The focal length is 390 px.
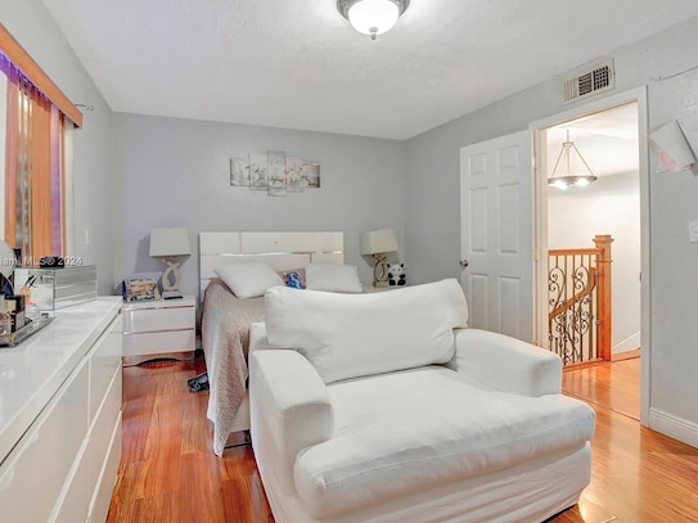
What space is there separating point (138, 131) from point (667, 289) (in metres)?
4.44

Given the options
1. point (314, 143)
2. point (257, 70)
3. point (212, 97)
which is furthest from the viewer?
point (314, 143)

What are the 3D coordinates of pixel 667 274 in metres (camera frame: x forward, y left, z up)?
(2.45, -1.89, -0.08)

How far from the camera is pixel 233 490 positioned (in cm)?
179

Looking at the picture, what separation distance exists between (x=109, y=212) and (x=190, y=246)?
0.79m

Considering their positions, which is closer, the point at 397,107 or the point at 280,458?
the point at 280,458

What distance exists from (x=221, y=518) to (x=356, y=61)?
2792 mm

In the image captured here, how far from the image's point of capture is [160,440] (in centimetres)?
222

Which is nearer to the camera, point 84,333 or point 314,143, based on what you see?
point 84,333

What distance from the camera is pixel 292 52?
8.51 feet

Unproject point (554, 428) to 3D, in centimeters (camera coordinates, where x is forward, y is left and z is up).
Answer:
(152, -77, -63)

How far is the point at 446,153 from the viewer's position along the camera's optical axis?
170 inches

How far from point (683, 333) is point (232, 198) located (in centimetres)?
383

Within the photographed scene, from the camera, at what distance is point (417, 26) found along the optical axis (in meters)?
2.33

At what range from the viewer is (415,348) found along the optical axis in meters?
1.96

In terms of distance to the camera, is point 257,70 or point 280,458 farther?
point 257,70

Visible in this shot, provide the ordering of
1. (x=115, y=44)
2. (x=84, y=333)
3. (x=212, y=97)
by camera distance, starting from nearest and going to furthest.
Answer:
(x=84, y=333)
(x=115, y=44)
(x=212, y=97)

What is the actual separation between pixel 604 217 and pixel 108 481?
19.4 ft

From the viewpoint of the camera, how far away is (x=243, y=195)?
13.9 feet

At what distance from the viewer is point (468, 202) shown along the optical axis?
152 inches

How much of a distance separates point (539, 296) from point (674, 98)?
1537 mm

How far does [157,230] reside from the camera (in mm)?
3676

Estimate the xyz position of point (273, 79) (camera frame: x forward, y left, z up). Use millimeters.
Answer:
(3016, 593, 1412)
